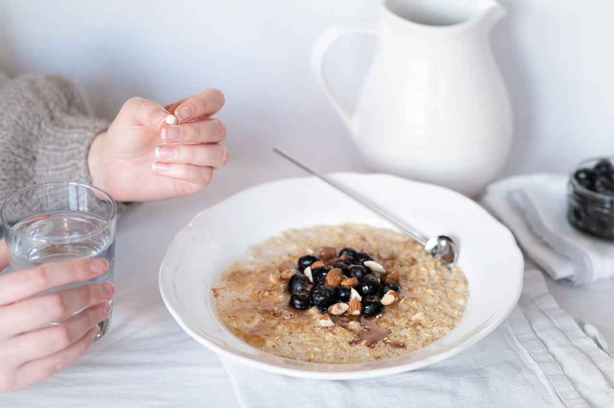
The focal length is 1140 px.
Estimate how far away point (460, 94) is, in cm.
82.5
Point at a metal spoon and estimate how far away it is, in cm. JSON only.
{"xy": [429, 245], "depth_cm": 76.9}
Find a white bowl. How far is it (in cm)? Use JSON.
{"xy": [333, 208], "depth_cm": 81.8}
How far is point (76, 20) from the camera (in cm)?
91.4
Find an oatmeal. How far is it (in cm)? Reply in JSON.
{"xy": [340, 295], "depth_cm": 70.7}
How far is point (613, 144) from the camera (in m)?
0.967
